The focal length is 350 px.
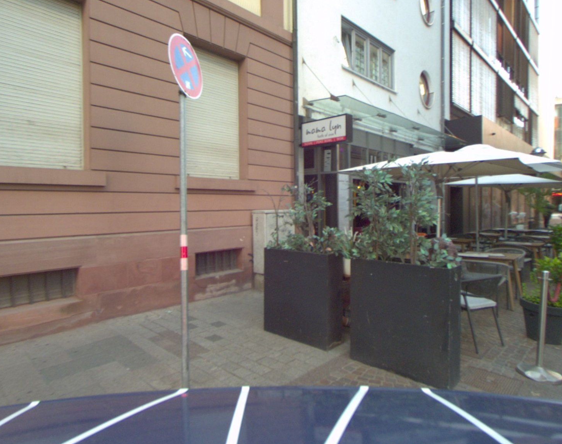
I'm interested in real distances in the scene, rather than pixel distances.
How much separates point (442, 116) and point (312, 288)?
1203cm

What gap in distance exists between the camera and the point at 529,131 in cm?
2558

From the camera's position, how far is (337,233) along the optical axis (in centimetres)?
845

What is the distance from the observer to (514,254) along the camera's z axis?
7.58m

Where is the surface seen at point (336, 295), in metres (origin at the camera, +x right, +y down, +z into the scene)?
(0.54, 0.75, 3.71)

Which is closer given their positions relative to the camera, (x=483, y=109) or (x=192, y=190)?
(x=192, y=190)

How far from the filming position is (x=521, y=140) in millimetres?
23477

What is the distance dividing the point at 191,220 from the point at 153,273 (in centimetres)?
99

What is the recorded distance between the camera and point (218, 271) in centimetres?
593

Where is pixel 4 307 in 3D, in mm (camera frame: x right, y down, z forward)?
(-3058, 943, 3588)

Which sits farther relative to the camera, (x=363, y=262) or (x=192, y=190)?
(x=192, y=190)

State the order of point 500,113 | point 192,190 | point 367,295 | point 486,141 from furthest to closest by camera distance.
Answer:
point 500,113
point 486,141
point 192,190
point 367,295

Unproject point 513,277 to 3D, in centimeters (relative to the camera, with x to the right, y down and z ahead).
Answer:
(366, 88, 605)

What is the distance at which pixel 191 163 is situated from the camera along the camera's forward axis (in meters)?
5.48

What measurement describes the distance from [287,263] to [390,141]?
24.8ft

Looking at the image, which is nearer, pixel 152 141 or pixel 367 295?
pixel 367 295

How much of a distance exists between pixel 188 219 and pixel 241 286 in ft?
5.09

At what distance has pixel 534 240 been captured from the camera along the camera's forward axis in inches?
394

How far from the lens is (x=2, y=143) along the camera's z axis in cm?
352

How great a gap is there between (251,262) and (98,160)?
3.03 meters

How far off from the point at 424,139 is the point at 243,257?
29.1 ft

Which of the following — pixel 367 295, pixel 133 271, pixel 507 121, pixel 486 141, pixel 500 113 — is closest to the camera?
pixel 367 295

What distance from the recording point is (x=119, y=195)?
438cm
